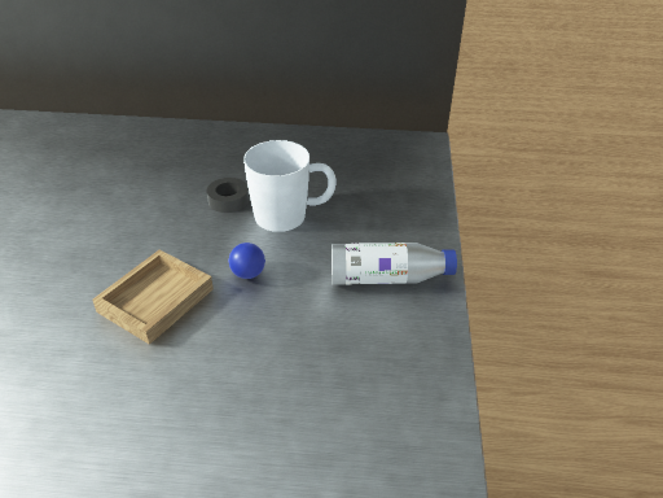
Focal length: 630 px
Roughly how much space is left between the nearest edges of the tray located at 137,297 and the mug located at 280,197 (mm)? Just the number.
118
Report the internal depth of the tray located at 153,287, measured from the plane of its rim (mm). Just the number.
13
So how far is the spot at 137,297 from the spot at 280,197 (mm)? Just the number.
206
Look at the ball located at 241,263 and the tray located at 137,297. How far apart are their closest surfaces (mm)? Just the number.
25
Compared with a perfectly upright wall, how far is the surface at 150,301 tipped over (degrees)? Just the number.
90
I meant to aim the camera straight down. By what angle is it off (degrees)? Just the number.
49
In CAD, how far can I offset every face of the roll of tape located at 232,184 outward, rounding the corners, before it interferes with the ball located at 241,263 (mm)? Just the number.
104
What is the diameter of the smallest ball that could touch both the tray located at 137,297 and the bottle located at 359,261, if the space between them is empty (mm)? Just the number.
140
